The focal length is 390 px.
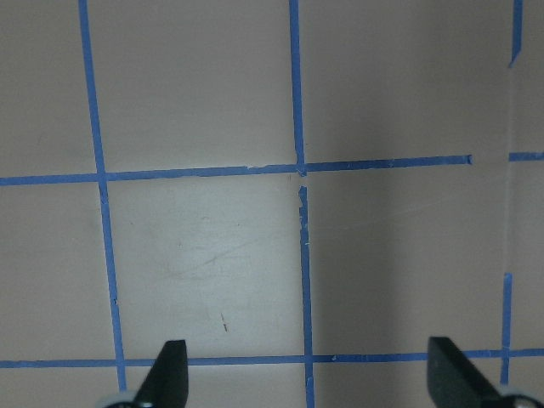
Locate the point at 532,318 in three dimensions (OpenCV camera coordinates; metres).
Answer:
(0.310, 0.135, 0.471)

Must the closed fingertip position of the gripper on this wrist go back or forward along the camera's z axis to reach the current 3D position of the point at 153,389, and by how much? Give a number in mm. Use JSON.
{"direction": "back", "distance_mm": 47}

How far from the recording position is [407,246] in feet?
1.532

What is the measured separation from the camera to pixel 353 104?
44.7 centimetres

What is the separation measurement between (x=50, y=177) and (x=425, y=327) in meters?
0.489

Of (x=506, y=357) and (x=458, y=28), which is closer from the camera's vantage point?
(x=458, y=28)

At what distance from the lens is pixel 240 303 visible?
19.15 inches

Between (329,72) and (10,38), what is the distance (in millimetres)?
370

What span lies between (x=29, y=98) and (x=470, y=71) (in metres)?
0.507

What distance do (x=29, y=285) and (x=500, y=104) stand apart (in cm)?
60.2

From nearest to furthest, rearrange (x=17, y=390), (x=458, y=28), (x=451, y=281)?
(x=458, y=28)
(x=451, y=281)
(x=17, y=390)

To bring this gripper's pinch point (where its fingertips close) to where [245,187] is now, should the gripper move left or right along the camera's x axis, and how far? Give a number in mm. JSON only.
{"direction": "left", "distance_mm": 47}

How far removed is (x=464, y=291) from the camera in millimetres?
471

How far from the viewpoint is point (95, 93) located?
18.05 inches

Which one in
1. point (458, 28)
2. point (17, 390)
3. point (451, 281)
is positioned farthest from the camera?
point (17, 390)

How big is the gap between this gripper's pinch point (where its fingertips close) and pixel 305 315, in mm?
334

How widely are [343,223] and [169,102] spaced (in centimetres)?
24.8

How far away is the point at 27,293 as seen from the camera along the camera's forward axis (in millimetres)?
497

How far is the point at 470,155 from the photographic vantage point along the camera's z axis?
1.473 ft

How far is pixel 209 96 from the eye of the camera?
453 mm

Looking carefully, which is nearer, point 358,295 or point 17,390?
point 358,295

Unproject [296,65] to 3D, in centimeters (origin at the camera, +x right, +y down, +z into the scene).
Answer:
(2.5, -15.8, 44.4)

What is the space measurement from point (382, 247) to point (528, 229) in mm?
168

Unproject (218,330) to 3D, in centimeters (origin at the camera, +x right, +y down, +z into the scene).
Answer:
(-6.9, 15.6, 49.3)

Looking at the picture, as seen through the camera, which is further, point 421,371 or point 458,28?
point 421,371

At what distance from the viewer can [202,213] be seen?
47.3cm

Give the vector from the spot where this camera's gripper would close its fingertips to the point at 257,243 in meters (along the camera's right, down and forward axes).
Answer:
(-0.033, -0.012, 0.315)
